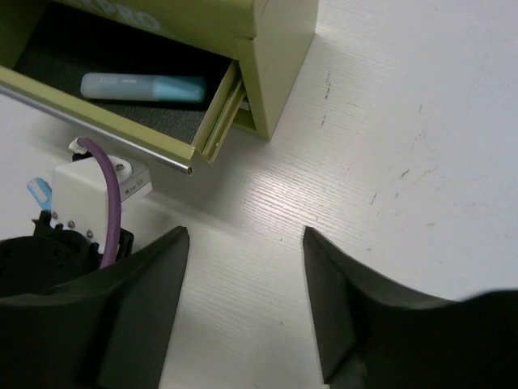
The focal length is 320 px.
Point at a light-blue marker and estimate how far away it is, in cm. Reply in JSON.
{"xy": [98, 85], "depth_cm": 28.6}
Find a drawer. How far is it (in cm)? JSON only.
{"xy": [57, 42], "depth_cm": 31.4}
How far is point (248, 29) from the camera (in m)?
0.187
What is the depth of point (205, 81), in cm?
27.9
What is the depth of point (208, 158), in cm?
25.3
